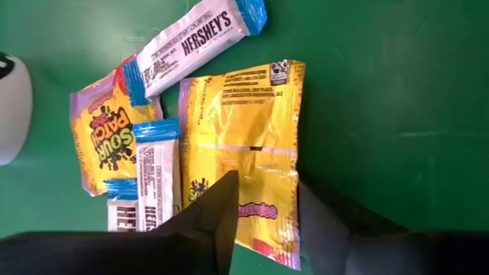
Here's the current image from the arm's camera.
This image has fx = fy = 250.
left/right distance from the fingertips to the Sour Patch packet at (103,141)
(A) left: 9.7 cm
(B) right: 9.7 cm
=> A
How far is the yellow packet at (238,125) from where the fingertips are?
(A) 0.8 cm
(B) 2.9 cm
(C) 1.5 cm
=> B
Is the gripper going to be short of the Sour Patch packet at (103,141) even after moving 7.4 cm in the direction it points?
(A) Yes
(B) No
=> B
